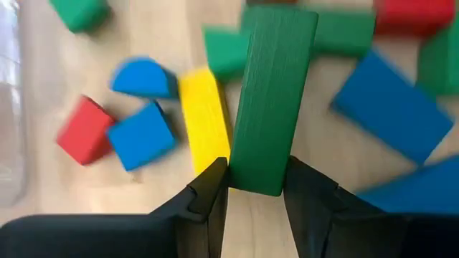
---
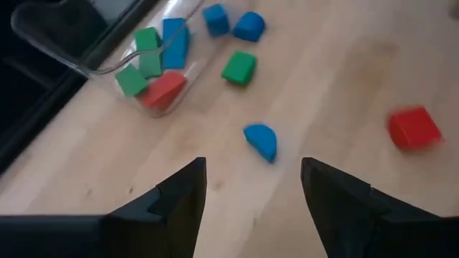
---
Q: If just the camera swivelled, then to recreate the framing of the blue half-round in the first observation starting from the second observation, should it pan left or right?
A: right
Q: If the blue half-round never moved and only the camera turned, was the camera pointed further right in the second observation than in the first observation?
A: no
